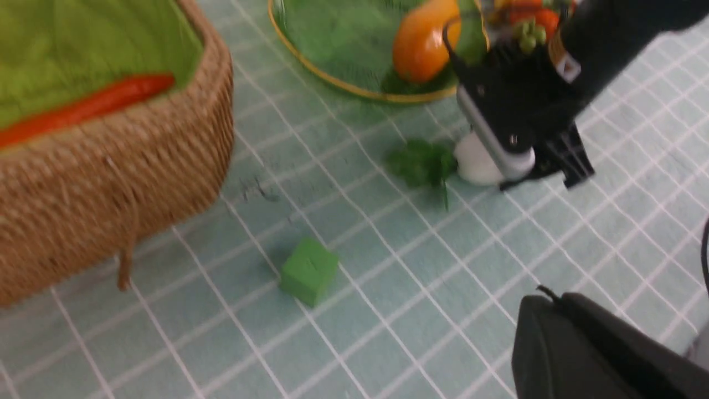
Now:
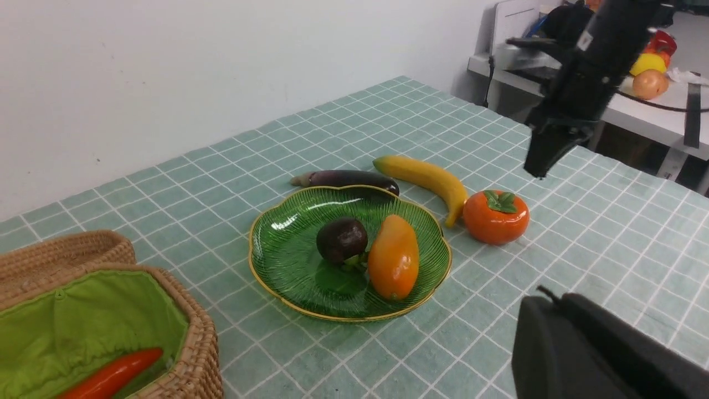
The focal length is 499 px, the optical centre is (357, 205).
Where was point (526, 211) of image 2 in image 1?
hidden
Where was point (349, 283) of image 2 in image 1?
[371, 59]
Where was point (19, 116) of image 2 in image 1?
out of view
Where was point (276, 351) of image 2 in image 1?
[288, 112]
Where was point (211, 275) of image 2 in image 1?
[226, 21]
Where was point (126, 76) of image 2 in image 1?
out of view
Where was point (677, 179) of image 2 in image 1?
out of view
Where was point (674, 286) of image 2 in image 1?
[705, 132]
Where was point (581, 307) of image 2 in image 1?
on the gripper
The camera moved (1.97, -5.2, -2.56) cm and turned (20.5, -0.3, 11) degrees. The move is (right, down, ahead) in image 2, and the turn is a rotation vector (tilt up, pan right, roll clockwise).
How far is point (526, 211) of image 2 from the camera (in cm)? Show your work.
Same point in image 1: hidden, so can't triangulate
Depth ~ 67.9 cm
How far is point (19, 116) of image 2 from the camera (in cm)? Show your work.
Same point in image 1: out of view, so can't triangulate
Depth ~ 63.2 cm
